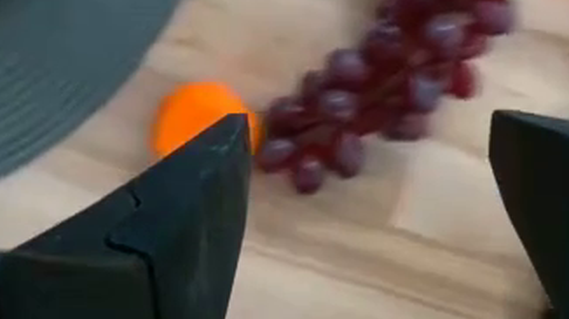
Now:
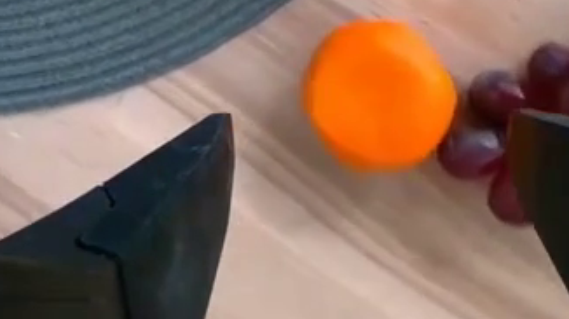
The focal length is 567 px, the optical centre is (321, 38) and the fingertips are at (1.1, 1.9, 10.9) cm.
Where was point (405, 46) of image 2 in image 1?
[217, 93]
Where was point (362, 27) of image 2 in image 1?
[184, 88]
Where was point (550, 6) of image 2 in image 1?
[309, 45]
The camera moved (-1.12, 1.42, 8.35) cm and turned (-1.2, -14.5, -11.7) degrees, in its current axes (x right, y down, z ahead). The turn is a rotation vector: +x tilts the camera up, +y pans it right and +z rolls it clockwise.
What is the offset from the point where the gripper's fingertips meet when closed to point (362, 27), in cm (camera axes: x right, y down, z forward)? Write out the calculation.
Match in image 1: (184, 88)
Lens distortion: small
Without the rotation = (184, 88) rotated by (1.2, 14.5, 11.7) degrees = (323, 61)
Shift in x = 323 - 362 = -39 px
Pixels from centre = 323 - 321 = 2 px
Depth = (focal length * move right - pixels from centre * move ahead) / shift = (567 * (-1.12) - 2 * 8.35) / (-39) = (-635.04 - 16.7) / (-39) = -651.74 / (-39) = 16.7 cm
Right of the camera = (x - centre x) * depth / focal length = (362 - 321) * 16.7 / 567 = 1.2 cm
Down from the camera = (y - centre y) * depth / focal length = (27 - 38) * 16.7 / 567 = -0.3 cm
Offset = (right, down, depth) - fingertips = (1.2, -0.3, 16.7) - (1.1, 1.9, 10.9) = (0.1, -2.2, 5.8) cm
If I closed now, would that point be between the fingertips? no
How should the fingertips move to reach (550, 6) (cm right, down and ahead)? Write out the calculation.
Match in image 1: (309, 45)
Lens distortion: small
Without the rotation = (309, 45) rotated by (1.2, 14.5, 11.7) degrees = (454, 45)
Shift in x = 454 - 550 = -96 px
Pixels from centre = 454 - 321 = 133 px
Depth = (focal length * move right - pixels from centre * move ahead) / shift = (567 * (-1.12) - 133 * 8.35) / (-96) = (-635.04 - 1110.55) / (-96) = -1745.59 / (-96) = 18.2 cm
Right of the camera = (x - centre x) * depth / focal length = (550 - 321) * 18.2 / 567 = 7.4 cm
Down from the camera = (y - centre y) * depth / focal length = (6 - 38) * 18.2 / 567 = -1.0 cm
Offset = (right, down, depth) - fingertips = (7.4, -1.0, 18.2) - (1.1, 1.9, 10.9) = (6.3, -2.9, 7.3) cm
If I closed now, would that point be between the fingertips? no
